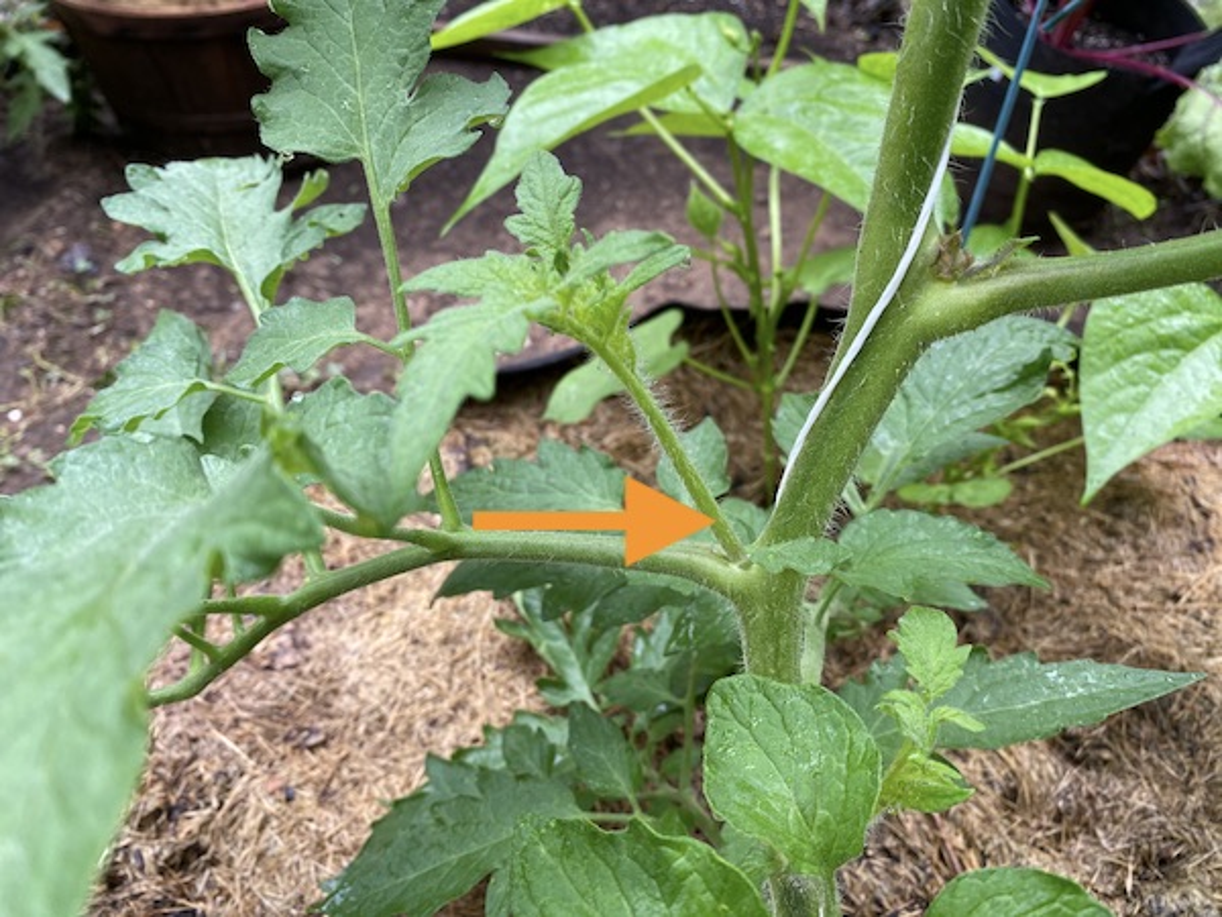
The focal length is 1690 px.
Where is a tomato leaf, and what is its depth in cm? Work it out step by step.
Position in the image: (223, 221)
Endpoints: (102, 202), (353, 229)
Span in pixels = sqrt((353 - 102)**2 + (229 - 202)**2) = 252 px
True span ~ 7.7 cm
Distance from the camera = focal length * true span / span in pixels = 1690 * 7.7 / 252 = 51.6 cm
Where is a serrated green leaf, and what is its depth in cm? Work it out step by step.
Position in the image: (1015, 695)
Endpoints: (848, 704), (1198, 679)
Span in pixels = sqrt((1198 - 848)**2 + (704 - 679)**2) = 351 px
True span ~ 10.3 cm
Distance from the camera = focal length * true span / span in pixels = 1690 * 10.3 / 351 = 49.6 cm
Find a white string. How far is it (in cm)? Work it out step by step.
Position in the image: (870, 316)
Endpoints: (776, 496), (948, 137)
Span in pixels = sqrt((948 - 776)**2 + (496 - 137)**2) = 398 px
True span ~ 10.0 cm
Distance from the camera = focal length * true span / span in pixels = 1690 * 10.0 / 398 = 42.5 cm
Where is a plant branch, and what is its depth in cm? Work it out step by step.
Position in the image: (284, 616)
Endpoints: (149, 691), (416, 547)
Span in pixels = sqrt((416 - 149)**2 + (691 - 547)**2) = 303 px
True span ~ 7.6 cm
Distance from the camera = focal length * true span / span in pixels = 1690 * 7.6 / 303 = 42.4 cm
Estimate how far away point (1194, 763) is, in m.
0.62
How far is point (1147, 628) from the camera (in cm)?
66.7
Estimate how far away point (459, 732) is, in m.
0.68
